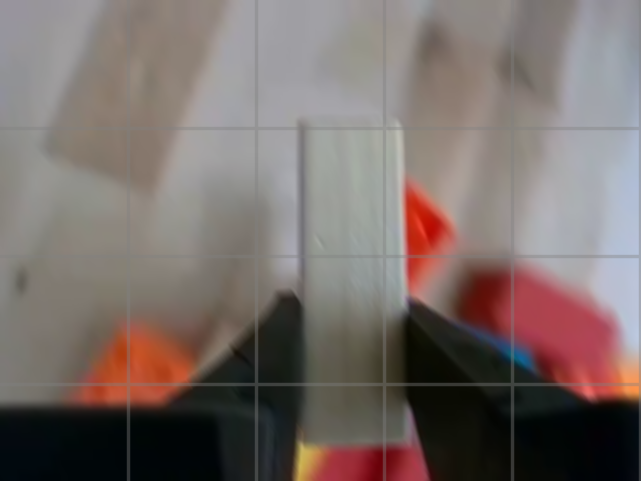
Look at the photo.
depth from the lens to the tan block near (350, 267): 4 inches
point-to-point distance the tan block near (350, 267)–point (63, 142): 5 inches
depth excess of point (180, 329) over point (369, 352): 3 inches
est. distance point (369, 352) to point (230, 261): 4 inches
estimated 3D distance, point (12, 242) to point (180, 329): 3 inches
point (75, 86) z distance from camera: 7 inches
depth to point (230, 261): 7 inches
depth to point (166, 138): 7 inches
